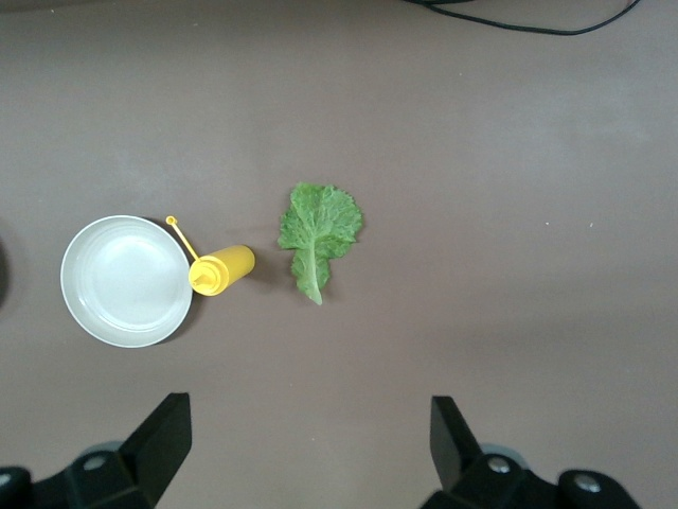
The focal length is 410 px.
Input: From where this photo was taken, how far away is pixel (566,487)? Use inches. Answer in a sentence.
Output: Pixel (566,487) is at a depth of 3.8 in.
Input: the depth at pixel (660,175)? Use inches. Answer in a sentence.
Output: The distance from the camera to pixel (660,175) is 23.0 in.
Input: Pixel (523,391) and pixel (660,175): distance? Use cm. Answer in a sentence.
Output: A string stretched from pixel (523,391) to pixel (660,175) would measure 37.4 cm.
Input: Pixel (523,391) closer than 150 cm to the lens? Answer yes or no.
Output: yes
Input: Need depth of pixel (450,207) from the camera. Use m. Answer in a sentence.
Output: Pixel (450,207) has a depth from the camera of 0.599 m.
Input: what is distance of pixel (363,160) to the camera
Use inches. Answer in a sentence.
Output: The camera is separated from pixel (363,160) by 23.4 in.
